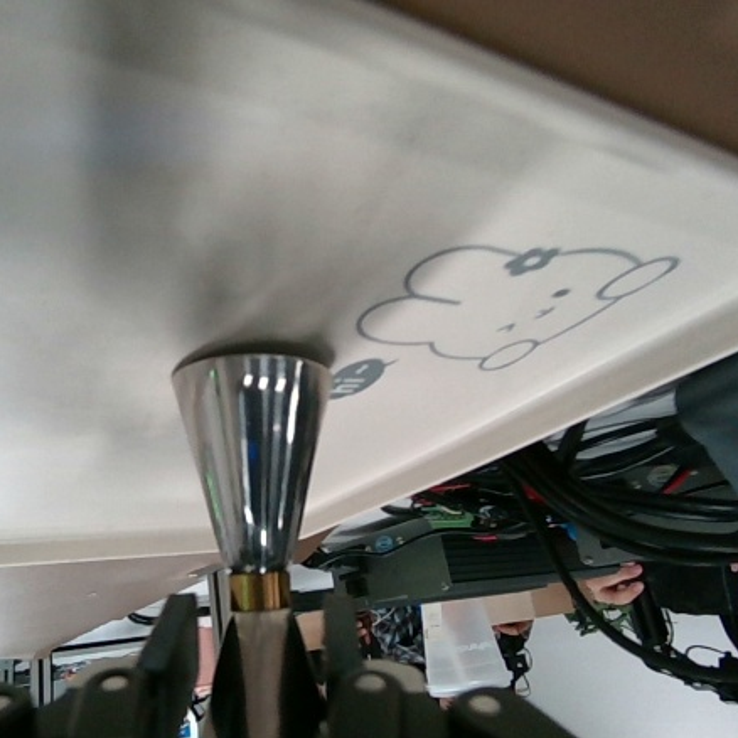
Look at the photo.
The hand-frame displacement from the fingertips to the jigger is zero centimetres left, six centimetres up and one centimetre back.
